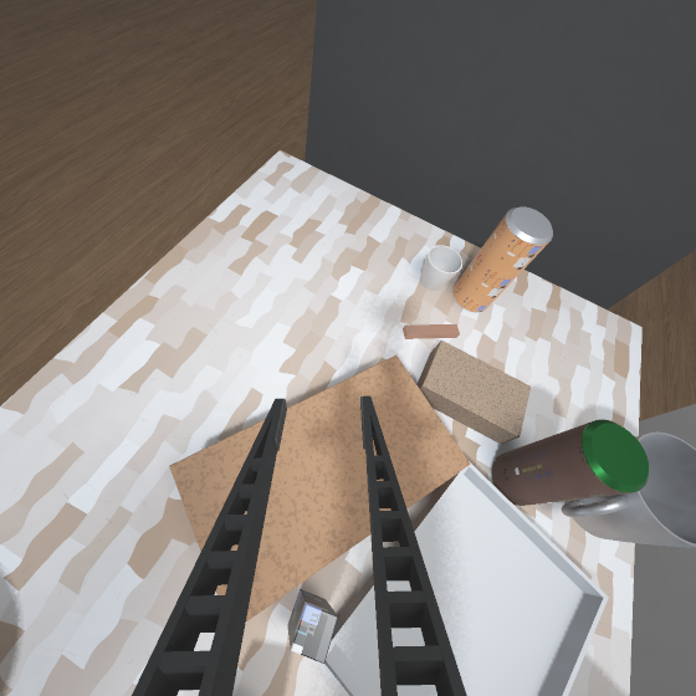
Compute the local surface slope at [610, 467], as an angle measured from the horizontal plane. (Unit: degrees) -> 1
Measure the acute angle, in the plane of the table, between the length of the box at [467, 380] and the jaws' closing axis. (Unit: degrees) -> 28
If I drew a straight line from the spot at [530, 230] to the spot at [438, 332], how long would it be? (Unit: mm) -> 146
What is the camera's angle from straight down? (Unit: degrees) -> 30
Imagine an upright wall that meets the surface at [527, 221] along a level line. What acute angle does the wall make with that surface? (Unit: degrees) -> 90
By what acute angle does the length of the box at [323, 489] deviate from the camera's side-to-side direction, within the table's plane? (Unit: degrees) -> 31
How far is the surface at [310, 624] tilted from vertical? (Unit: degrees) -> 90
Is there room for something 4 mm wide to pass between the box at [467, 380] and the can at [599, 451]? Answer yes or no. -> yes
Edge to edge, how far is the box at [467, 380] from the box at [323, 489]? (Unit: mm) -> 18
